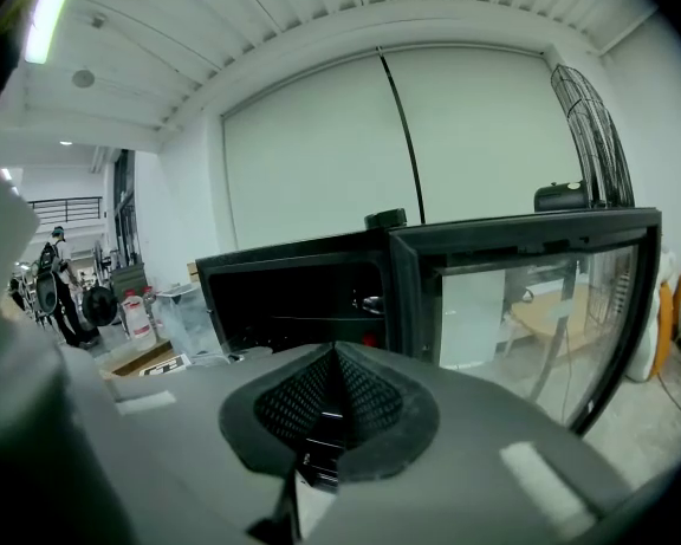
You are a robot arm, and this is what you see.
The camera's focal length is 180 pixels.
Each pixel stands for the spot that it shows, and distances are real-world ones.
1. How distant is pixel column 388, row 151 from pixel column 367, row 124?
29.9 centimetres
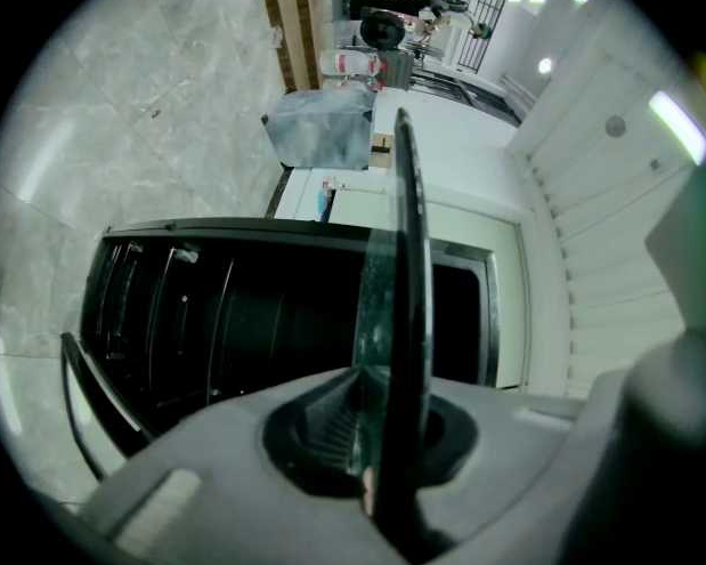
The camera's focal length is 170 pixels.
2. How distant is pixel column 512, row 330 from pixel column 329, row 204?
224.2 centimetres
